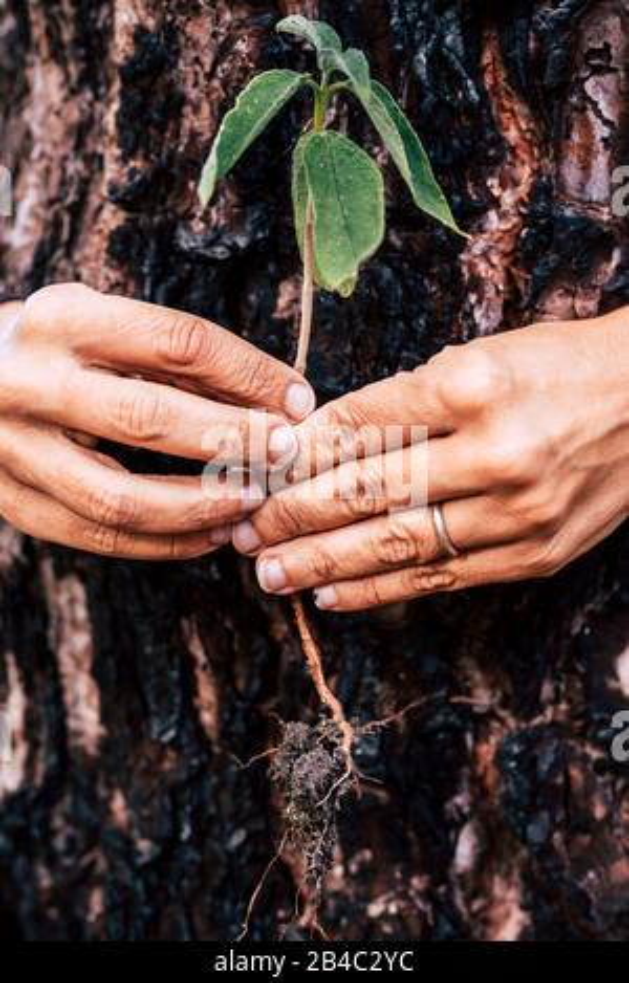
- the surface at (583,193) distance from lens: 61.1 centimeters
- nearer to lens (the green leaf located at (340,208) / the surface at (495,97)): the green leaf located at (340,208)
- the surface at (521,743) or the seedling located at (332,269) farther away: the surface at (521,743)
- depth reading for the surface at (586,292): 61.8 centimeters
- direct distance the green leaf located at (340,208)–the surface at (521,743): 25.1 centimeters
